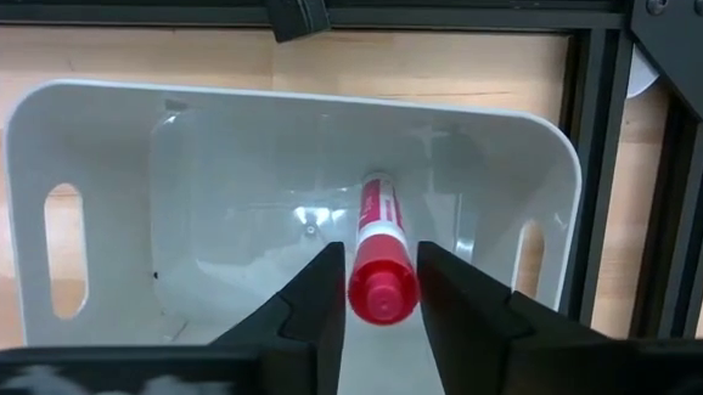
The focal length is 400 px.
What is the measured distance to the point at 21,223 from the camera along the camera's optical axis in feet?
0.460

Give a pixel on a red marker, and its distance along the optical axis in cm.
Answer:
(380, 261), 9.9 cm

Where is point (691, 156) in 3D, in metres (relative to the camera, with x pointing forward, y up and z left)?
(0.190, 0.020, -0.165)

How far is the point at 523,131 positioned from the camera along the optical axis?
0.141 meters

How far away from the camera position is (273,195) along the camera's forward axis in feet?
0.717

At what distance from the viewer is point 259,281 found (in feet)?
0.754

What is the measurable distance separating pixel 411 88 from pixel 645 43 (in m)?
0.106

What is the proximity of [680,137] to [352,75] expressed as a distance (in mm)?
169

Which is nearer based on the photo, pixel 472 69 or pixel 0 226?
pixel 472 69

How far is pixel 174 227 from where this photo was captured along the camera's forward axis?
0.223 meters

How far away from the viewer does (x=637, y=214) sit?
8.44 inches

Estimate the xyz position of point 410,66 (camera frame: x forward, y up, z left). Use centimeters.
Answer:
(20.3, 6.7, -3.0)

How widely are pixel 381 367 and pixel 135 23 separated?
22.7cm

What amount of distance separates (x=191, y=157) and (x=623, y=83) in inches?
8.57

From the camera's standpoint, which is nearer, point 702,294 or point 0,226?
point 702,294

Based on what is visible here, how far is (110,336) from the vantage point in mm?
190

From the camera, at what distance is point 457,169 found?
8.29 inches
